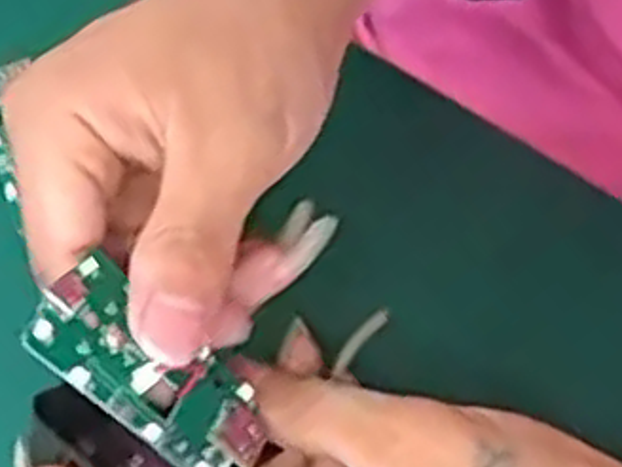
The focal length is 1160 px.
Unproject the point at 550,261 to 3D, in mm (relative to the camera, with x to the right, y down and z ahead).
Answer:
(77, 9, 375)

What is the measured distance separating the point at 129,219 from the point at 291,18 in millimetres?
67

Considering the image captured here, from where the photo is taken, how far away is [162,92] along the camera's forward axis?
28.7 centimetres

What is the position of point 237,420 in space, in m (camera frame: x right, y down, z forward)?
(-0.018, 0.046, 0.285)

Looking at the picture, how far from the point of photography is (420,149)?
38.6 centimetres

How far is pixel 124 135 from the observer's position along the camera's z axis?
0.945ft

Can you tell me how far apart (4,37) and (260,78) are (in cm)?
15.5

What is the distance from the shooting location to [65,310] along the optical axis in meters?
0.268

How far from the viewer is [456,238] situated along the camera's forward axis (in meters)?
0.380

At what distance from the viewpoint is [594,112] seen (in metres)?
0.458

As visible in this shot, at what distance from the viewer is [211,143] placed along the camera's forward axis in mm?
283

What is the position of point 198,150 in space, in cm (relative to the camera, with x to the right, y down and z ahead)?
(-2.7, -2.0, 28.2)

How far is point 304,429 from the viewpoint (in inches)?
11.41

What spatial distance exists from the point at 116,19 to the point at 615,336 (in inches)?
7.05

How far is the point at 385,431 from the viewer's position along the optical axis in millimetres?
281
